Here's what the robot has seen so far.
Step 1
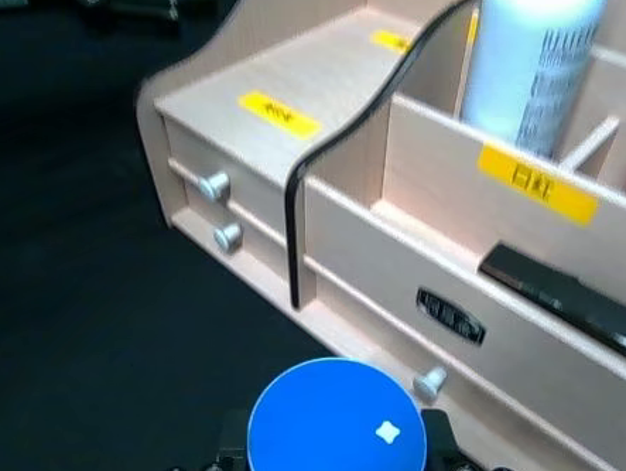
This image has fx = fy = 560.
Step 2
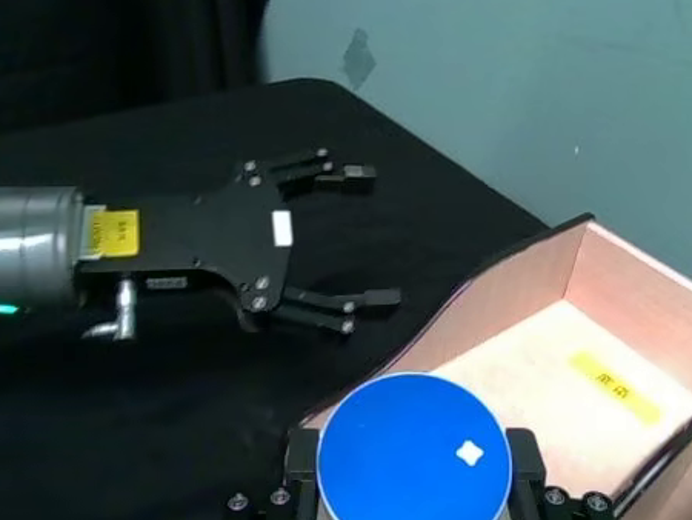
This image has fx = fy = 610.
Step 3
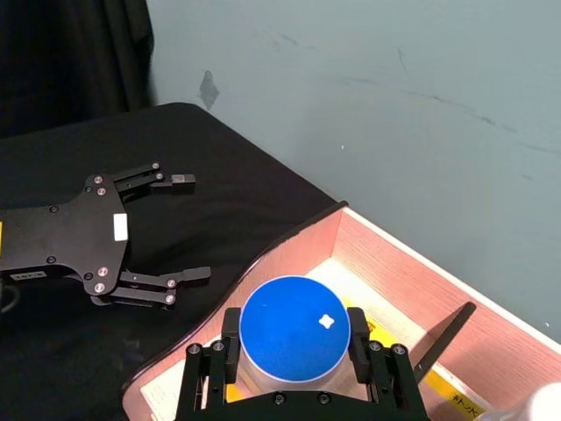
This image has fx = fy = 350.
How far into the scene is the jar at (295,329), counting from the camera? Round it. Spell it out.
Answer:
fourteen centimetres
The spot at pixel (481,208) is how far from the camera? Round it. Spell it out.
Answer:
thirty-five centimetres
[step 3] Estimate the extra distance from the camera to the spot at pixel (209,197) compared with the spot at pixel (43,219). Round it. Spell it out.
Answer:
twenty-six centimetres
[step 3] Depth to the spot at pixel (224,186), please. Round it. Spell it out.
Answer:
fifty-one centimetres
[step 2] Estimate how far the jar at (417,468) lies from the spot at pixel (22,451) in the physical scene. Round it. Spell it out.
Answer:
thirty centimetres
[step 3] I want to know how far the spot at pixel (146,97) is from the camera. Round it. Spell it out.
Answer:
eighty-seven centimetres
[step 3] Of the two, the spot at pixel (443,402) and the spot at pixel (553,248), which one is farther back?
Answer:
the spot at pixel (553,248)
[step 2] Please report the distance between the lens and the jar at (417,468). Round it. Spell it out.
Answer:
fourteen centimetres
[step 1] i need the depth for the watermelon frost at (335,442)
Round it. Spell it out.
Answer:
fourteen centimetres
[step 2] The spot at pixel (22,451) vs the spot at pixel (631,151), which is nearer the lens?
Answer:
the spot at pixel (22,451)
